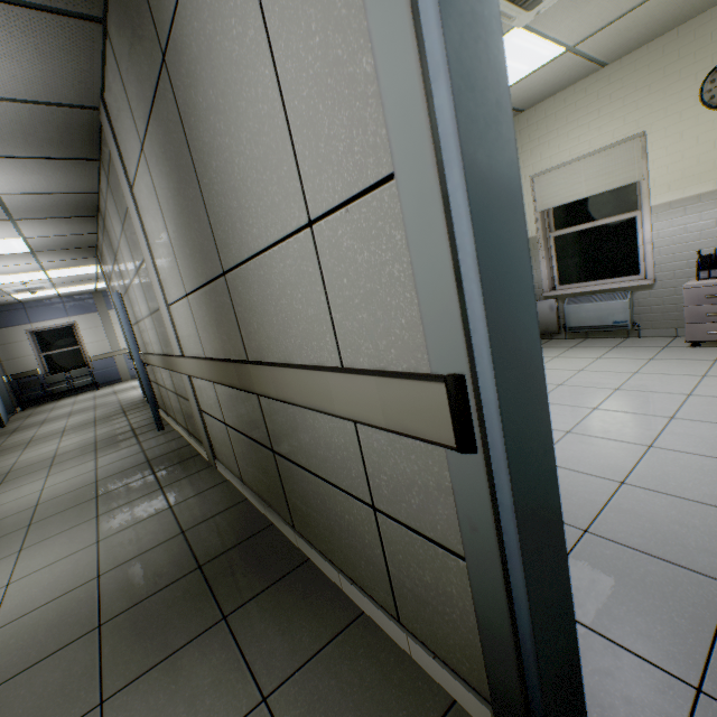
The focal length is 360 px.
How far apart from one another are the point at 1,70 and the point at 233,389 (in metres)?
2.64

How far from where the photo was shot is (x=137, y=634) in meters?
1.74

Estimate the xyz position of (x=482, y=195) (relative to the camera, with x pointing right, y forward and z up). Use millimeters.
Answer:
(241, 697, 317)

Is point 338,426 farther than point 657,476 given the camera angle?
No

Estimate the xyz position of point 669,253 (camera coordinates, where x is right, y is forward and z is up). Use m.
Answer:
(3.70, 4.27, 1.25)

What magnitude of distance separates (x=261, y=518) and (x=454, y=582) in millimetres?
1783

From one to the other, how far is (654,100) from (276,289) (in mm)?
5164

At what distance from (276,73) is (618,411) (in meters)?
3.22

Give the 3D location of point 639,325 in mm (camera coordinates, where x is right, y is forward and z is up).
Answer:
(3679, 4699, 433)

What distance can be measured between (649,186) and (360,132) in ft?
16.6

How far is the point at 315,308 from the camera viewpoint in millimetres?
1234

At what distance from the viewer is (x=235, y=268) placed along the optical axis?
1.70m

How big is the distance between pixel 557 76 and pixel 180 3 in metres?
4.57

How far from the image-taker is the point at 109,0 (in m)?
2.08

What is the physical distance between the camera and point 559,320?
5469 mm

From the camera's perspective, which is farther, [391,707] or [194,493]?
[194,493]

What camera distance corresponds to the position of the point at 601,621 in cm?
133

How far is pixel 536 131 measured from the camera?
16.4 ft

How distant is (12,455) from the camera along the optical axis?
580cm

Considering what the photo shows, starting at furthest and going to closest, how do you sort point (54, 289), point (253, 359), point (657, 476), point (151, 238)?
point (54, 289) → point (151, 238) → point (657, 476) → point (253, 359)

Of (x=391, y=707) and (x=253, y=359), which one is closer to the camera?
(x=391, y=707)

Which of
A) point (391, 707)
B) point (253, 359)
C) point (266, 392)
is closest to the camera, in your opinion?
point (391, 707)

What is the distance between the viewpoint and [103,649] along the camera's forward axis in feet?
5.56
